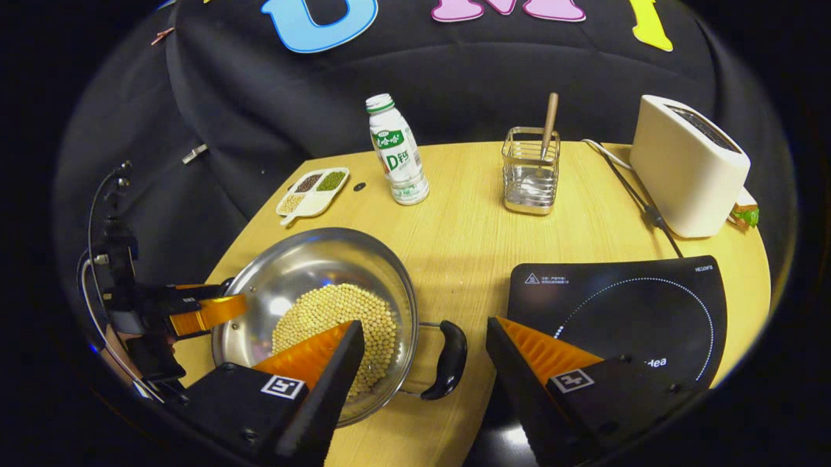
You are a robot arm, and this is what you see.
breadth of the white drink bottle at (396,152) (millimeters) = 60
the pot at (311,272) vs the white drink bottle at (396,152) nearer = pot
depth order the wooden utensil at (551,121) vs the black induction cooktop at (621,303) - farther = wooden utensil
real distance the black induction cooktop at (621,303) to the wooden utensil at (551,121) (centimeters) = 29.7
